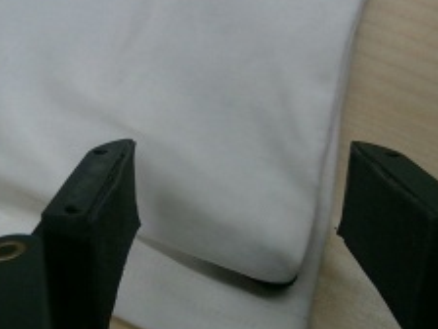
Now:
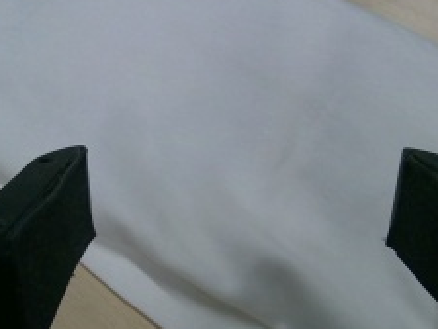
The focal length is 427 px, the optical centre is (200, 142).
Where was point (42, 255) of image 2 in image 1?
on the gripper
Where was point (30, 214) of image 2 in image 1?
on the gripper
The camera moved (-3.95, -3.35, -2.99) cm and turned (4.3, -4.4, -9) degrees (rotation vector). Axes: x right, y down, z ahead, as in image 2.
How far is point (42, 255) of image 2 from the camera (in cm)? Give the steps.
In image 1: it moves with the camera, so can't triangulate
Depth by eye ≈ 7.4 cm
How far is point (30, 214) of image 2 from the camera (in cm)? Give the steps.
In image 1: it moves with the camera, so can't triangulate
Depth by eye ≈ 7.0 cm
